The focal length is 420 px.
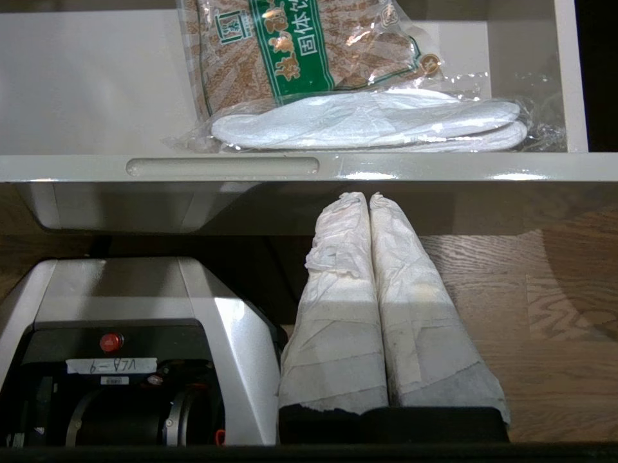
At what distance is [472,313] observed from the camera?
800 millimetres

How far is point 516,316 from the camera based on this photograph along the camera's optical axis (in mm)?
790

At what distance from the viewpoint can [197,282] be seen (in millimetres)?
611

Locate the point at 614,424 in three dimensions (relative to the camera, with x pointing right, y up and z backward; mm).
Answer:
(578, -366, -741)

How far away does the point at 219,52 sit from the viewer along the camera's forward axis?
1.405ft

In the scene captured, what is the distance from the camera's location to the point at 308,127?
1.153ft

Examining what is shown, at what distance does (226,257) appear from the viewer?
2.850 feet

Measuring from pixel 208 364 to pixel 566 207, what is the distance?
49.4 cm

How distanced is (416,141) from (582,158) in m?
0.12

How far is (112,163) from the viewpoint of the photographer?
0.905ft

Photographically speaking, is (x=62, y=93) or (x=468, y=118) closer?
(x=468, y=118)

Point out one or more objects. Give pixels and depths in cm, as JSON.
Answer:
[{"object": "slippers", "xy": [367, 123], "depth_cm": 34.9}]

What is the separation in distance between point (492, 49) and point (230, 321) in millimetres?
488

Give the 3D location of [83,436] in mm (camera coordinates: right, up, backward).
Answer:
(-332, -303, -622)

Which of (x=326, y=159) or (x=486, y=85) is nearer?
(x=326, y=159)

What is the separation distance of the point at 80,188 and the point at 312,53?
0.907 feet

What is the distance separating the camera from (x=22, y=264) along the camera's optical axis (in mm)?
908

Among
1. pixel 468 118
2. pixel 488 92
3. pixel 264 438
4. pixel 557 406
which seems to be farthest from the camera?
pixel 557 406
